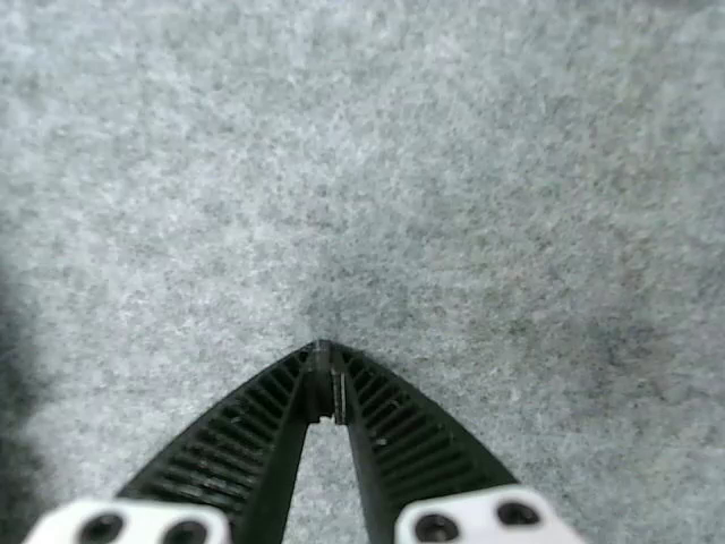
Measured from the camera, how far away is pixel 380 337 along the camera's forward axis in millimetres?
120

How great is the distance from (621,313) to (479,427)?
0.138ft

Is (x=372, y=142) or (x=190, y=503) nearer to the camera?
(x=190, y=503)

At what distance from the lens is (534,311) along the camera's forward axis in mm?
117

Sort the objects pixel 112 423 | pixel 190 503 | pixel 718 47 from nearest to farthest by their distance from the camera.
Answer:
1. pixel 190 503
2. pixel 718 47
3. pixel 112 423

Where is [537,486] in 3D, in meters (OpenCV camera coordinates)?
(0.047, 0.055, 0.130)

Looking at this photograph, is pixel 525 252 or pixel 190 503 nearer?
pixel 190 503

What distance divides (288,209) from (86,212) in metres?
0.044

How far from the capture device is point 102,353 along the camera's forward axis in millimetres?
122

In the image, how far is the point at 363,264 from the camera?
11.5 cm

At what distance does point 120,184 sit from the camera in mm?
111

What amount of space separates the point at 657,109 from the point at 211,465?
109mm

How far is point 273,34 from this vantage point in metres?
0.103

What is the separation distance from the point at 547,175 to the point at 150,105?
8.4 cm

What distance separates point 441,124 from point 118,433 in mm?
105

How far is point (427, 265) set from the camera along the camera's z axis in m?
0.115

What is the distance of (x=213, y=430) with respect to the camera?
93mm

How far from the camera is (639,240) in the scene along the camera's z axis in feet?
0.370

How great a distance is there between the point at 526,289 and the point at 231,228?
6.7 centimetres

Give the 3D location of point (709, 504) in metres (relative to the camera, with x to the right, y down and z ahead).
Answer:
(0.092, 0.061, 0.132)

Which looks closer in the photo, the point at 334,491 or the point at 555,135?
the point at 555,135

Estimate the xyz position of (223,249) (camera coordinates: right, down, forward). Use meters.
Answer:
(-0.028, -0.004, 0.114)

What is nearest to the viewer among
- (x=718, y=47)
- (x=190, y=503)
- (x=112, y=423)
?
(x=190, y=503)
